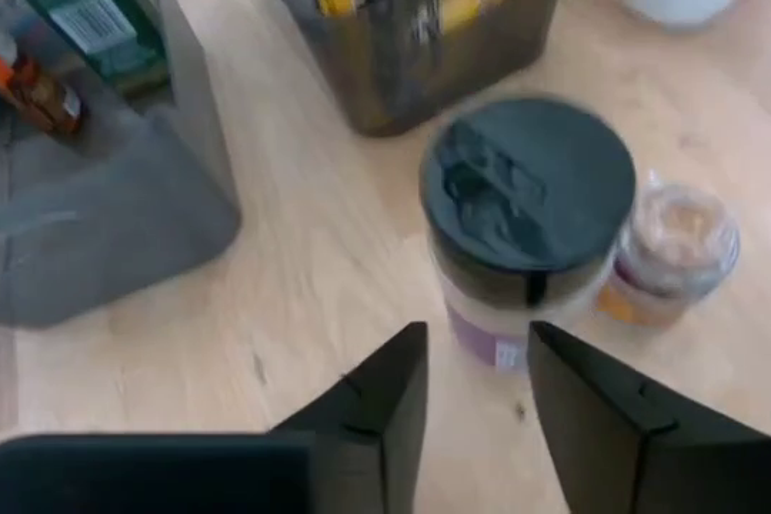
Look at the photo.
Input: Please work out how wide the black lid is. Answer in centimetres. Reply in plain English.
Output: The span of the black lid from edge to edge is 4.4 centimeters.
